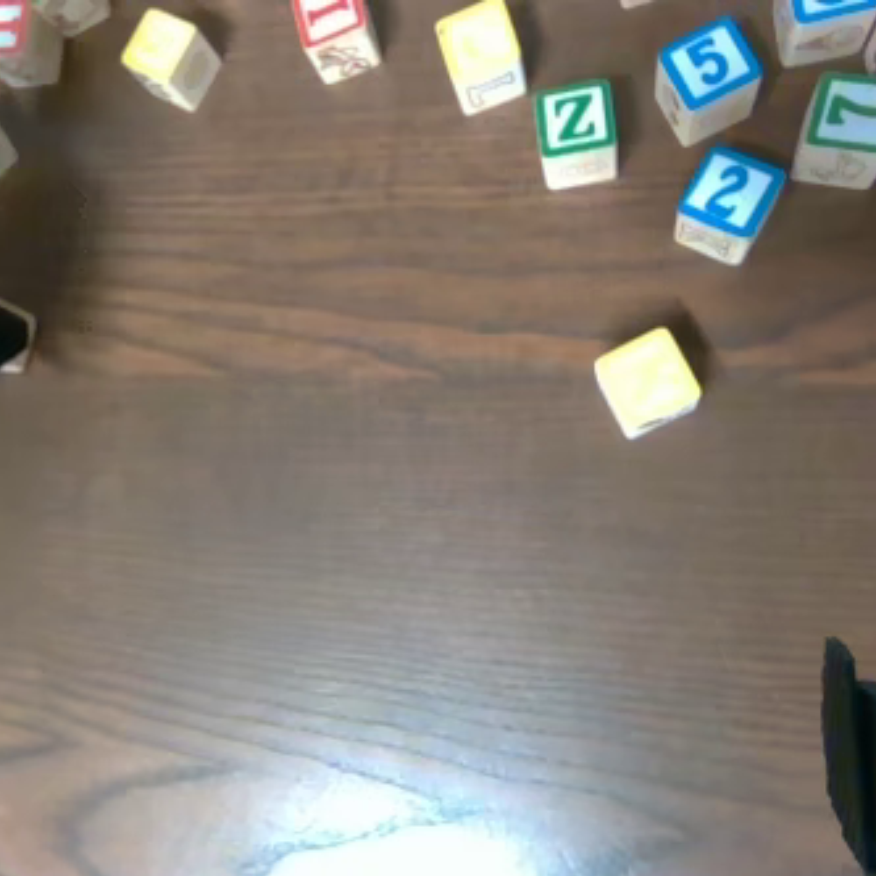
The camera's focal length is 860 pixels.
If the wrist camera were remounted upside down, on which side of the plain yellow cube at (651, 385) would the gripper show up in its photos, left or right?
Answer:
Right
Suppose you stand behind the camera facing the same way. Which shoulder, left or right, is the plain yellow cube at (651, 385) closer to?
Answer:
Right
